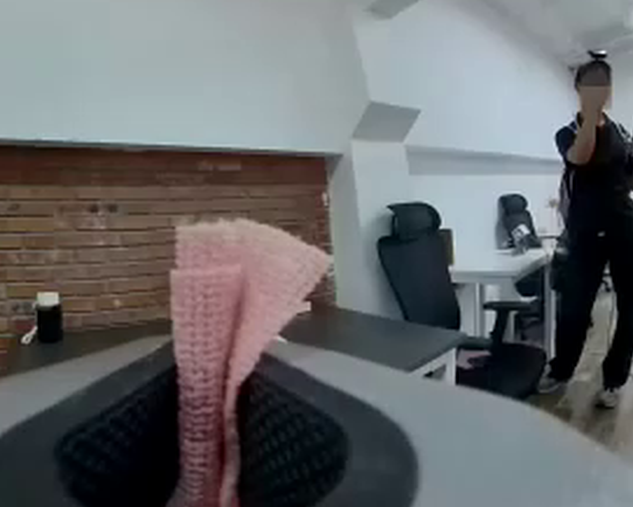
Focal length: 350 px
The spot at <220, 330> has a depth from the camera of 9 cm.
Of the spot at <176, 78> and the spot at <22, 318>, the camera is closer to the spot at <22, 318>.
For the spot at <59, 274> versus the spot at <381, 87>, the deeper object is the spot at <381, 87>.
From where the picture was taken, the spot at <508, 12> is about 338 cm away.
